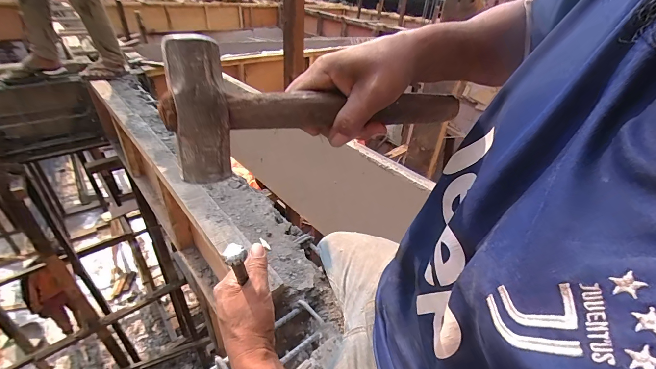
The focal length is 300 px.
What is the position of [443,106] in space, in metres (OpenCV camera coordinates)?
(0.134, -0.090, 0.352)

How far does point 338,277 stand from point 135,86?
1.51m

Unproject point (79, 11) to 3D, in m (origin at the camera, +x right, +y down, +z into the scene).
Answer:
(-1.128, -0.785, 1.379)

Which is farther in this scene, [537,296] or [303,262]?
[303,262]

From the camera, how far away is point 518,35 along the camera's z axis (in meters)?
0.34

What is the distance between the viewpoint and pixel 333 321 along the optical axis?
0.58 meters

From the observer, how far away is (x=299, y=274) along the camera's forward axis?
64.6cm

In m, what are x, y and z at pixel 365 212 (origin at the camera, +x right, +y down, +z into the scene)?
(0.132, 0.097, 1.059)

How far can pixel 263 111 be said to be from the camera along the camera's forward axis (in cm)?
23.6

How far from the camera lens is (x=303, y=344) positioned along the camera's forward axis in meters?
0.56

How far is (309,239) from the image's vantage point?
749 millimetres

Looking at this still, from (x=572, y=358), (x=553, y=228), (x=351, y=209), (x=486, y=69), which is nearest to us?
(x=572, y=358)

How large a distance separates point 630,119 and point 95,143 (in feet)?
7.26

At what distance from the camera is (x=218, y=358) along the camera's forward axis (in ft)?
1.67

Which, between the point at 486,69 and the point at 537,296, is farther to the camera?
the point at 486,69

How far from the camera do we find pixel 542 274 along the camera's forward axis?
15.3 centimetres

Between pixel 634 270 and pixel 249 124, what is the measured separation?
23.4 cm

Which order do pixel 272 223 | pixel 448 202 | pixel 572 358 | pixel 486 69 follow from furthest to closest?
pixel 272 223 → pixel 486 69 → pixel 448 202 → pixel 572 358

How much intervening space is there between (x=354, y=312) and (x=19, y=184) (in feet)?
5.92

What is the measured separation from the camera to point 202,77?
20.5cm

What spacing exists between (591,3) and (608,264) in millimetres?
173

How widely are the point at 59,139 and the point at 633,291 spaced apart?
7.172 feet

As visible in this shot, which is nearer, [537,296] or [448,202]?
[537,296]
